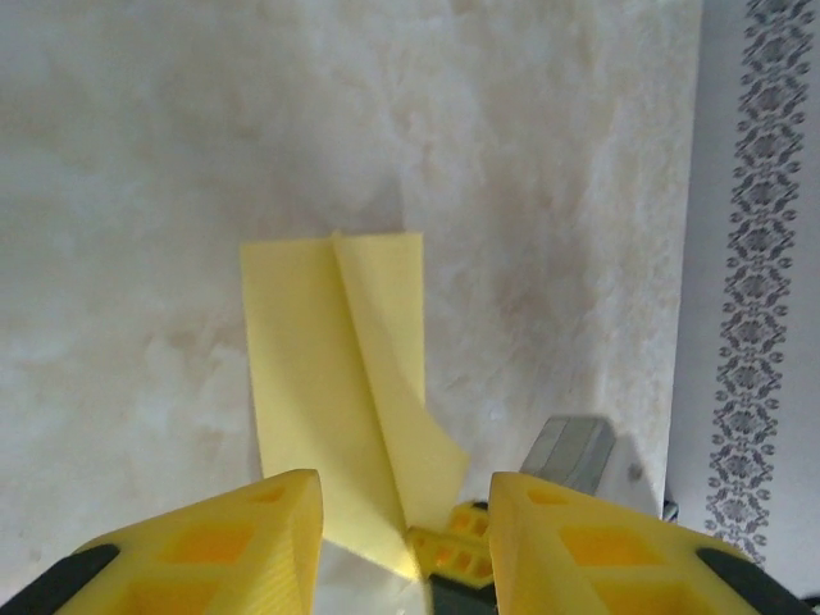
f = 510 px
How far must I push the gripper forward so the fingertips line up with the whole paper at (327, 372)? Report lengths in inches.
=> 4.5 in
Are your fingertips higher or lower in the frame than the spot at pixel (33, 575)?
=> higher
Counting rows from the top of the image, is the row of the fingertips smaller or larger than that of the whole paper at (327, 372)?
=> larger
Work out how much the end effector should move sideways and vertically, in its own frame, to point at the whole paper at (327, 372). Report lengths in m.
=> 0.033 m to the left, 0.046 m down
